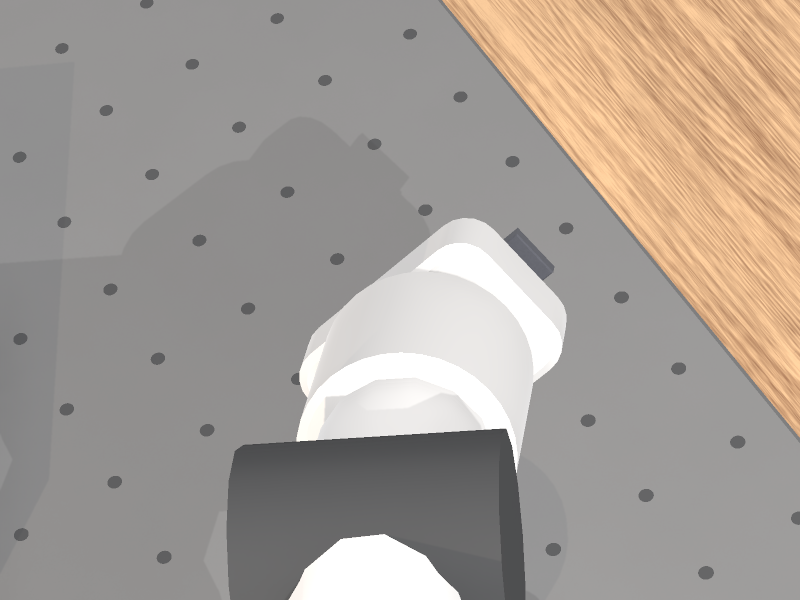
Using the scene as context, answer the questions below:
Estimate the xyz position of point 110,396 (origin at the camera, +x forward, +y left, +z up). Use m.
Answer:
(1.406, 0.112, -0.037)

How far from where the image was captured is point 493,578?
1.052 metres

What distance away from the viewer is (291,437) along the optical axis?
138.4 centimetres

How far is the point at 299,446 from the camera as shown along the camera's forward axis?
1086mm

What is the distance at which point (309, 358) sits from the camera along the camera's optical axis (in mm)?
1228

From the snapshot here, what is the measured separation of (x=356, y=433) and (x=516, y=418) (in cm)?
7.1

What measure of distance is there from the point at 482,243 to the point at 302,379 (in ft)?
0.259

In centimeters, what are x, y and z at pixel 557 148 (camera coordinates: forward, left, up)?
(144.6, -6.3, 6.0)

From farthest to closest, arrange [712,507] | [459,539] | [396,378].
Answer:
[712,507], [396,378], [459,539]

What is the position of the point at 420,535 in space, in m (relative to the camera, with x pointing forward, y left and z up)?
(1.055, -0.006, -0.069)

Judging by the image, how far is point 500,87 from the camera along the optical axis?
4.817ft

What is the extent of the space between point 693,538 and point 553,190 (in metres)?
0.172

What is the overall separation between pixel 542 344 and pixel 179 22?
35.4 cm

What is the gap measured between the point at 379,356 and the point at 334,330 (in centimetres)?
5.7

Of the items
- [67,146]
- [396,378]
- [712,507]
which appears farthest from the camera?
[67,146]

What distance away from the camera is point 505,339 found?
1187 mm

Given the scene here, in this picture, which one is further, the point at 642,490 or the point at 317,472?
the point at 642,490

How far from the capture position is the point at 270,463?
1.078 m

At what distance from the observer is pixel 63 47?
1.512 meters

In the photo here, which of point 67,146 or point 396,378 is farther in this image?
point 67,146

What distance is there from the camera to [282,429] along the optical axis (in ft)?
4.549

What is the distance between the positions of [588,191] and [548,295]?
210 mm
